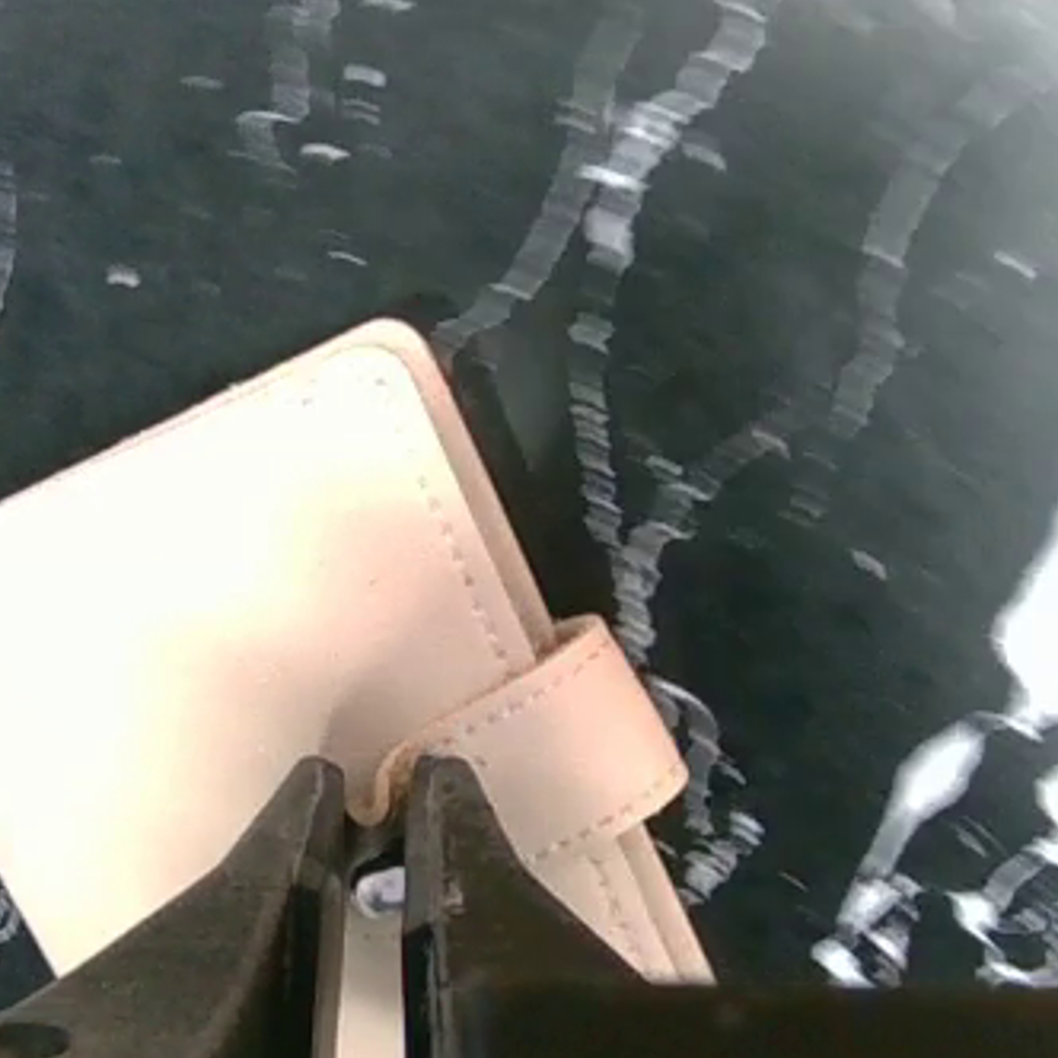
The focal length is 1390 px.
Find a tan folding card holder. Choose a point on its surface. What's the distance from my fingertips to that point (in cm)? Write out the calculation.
Where the fingertips would meet: pixel (375, 790), depth ~ 14.9 cm
Tan folding card holder: pixel (243, 603), depth ~ 15.5 cm
Ahead = object depth - fingertip depth = 15.5 - 14.9 = 0.6 cm
Right of the fingertips ~ -1.5 cm
Down from the fingertips ~ -2.0 cm
Distance = sqrt(ahead**2 + right**2 + down**2) = sqrt(0.6**2 + (-1.5)**2 + (-2.0)**2) = 2.6 cm
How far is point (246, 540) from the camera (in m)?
0.15
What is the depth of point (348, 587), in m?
0.15
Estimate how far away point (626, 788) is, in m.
0.15
